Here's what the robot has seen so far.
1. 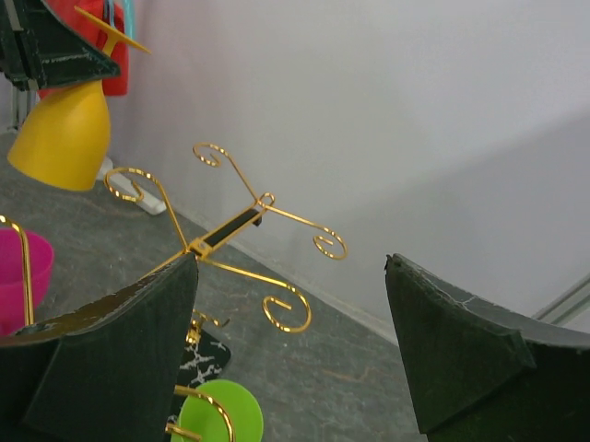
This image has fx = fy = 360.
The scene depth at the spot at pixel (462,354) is 8 cm.
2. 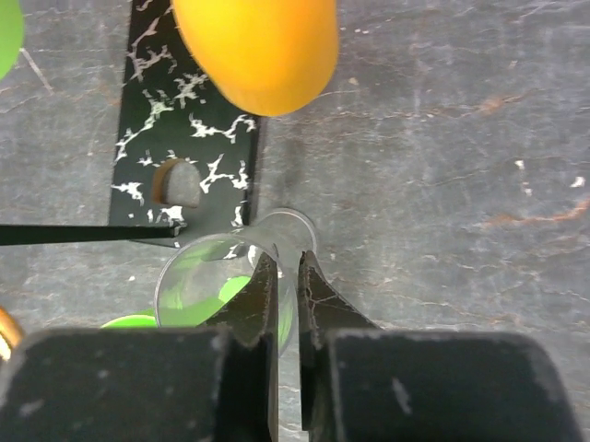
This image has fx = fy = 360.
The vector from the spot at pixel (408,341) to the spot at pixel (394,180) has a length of 30 cm.
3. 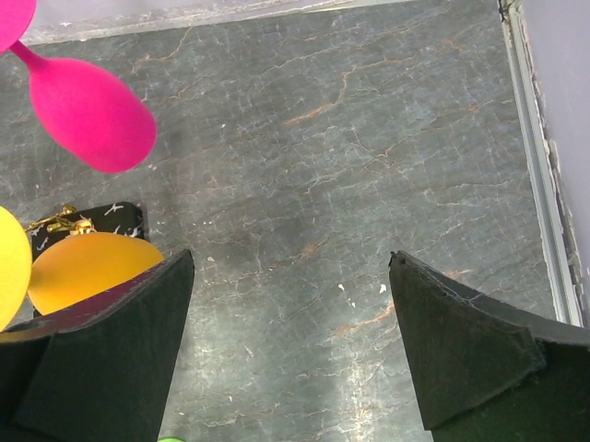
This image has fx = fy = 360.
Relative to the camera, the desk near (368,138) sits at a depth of 45 cm.
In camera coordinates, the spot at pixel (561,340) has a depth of 6 cm.
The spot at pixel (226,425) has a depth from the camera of 40 cm.
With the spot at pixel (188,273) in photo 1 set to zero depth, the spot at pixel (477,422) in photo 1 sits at -6 cm.
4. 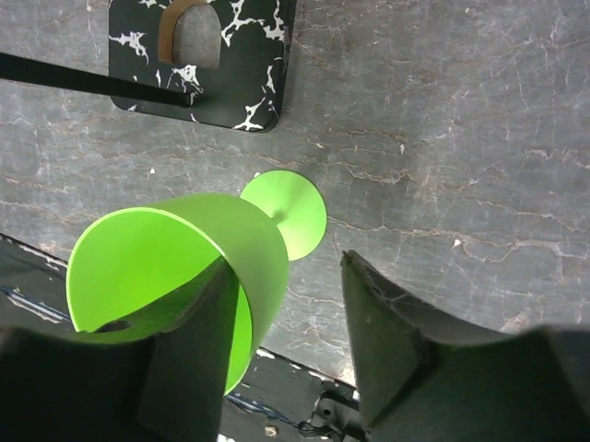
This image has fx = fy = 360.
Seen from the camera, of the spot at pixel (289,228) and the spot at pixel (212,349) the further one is the spot at pixel (289,228).
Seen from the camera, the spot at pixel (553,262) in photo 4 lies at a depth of 25 cm.
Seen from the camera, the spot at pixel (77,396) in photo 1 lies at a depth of 7 cm.
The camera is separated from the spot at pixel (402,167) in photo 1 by 62 cm.
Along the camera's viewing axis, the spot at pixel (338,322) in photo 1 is 76 cm out.
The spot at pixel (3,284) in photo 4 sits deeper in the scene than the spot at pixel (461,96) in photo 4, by 16 cm.
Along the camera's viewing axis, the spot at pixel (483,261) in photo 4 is 26 cm out.
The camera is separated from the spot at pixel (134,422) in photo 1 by 9 cm.
